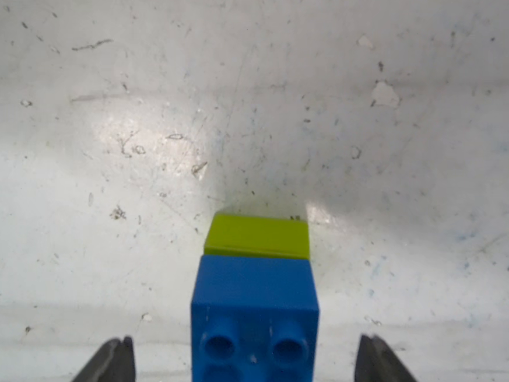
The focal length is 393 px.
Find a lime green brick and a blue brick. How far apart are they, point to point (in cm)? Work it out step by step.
Lime green brick: at (258, 234), depth ≈ 12.2 cm
Blue brick: at (255, 332), depth ≈ 9.6 cm
Offset in the image plane ≈ 1.6 cm
Depth offset = 12.2 − 9.6 = 2.6 cm
Straight-line distance = √(offset in the image plane² + depth offset²) = √(1.6² + 2.6²) = 3.1 cm
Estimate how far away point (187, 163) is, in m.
0.128
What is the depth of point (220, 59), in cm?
11.7
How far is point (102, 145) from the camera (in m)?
0.130
